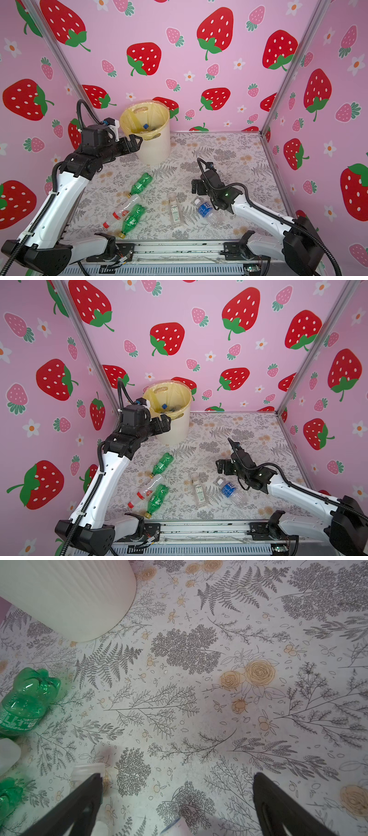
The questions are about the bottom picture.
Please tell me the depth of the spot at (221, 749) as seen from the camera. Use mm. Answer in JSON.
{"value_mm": 209}
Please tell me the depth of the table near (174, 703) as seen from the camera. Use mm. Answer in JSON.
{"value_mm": 244}
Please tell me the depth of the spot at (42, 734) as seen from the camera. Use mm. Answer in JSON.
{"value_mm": 289}
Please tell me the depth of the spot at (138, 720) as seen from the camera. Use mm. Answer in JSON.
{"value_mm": 250}
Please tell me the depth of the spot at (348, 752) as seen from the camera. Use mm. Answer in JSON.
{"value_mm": 180}
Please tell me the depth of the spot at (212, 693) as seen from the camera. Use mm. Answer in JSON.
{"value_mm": 234}
